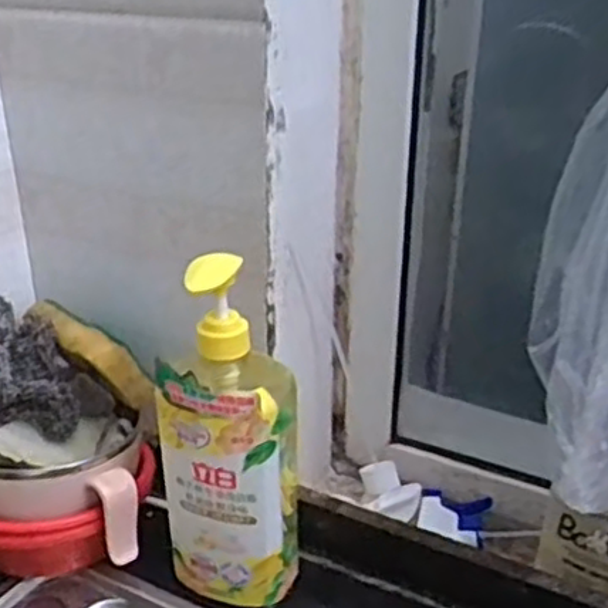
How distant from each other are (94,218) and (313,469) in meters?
0.30

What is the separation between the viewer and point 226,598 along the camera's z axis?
2.075ft

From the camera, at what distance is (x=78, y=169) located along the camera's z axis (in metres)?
0.69

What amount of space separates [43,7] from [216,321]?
27.2 cm

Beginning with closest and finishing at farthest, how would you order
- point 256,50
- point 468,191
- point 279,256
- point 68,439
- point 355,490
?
point 256,50 < point 279,256 < point 68,439 < point 355,490 < point 468,191

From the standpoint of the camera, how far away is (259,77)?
58.0 centimetres

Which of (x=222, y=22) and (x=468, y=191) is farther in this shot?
(x=468, y=191)

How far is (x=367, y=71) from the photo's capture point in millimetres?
658

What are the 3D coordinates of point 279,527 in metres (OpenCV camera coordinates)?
(-0.018, 0.163, 0.610)

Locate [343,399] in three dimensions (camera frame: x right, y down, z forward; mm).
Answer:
(35, 89, 780)

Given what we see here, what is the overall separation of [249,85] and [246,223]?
9.6 centimetres

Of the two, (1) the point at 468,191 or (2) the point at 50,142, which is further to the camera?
(1) the point at 468,191

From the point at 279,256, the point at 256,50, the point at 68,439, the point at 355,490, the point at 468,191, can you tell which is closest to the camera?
the point at 256,50

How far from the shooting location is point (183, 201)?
2.133ft

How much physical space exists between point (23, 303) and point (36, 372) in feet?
0.32

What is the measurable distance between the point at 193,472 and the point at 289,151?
0.773ft

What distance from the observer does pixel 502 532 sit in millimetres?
741

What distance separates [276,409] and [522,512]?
0.923 feet

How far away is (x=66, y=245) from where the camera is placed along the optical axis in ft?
2.37

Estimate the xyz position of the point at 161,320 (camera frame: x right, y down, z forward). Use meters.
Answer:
(-0.116, 0.014, 0.694)

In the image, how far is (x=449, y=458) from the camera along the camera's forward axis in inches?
29.76

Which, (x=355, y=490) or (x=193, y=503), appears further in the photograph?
(x=355, y=490)

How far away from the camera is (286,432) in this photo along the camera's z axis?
23.16 inches
